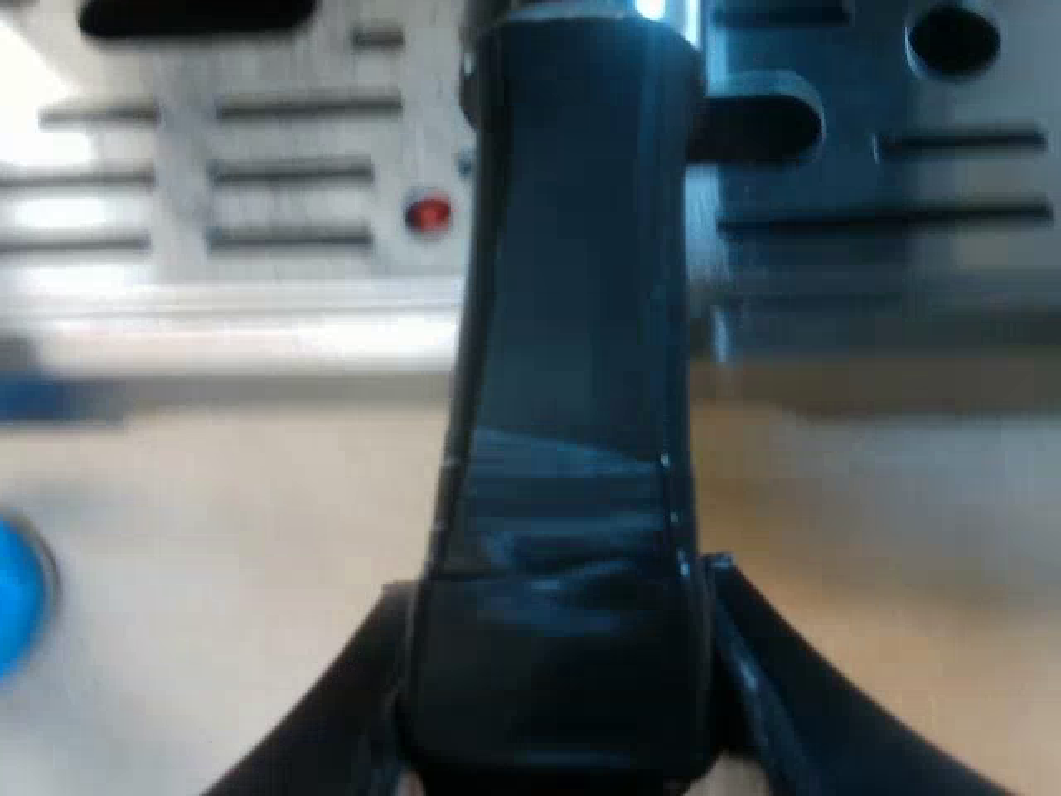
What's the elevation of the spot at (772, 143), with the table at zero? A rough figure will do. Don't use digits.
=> Six centimetres.
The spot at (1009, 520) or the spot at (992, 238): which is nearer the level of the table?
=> The spot at (1009, 520).
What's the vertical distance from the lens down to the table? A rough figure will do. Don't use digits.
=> Twenty-seven centimetres.
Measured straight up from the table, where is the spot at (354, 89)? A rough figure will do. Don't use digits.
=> Six centimetres.
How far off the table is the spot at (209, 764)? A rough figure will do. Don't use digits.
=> Zero centimetres.
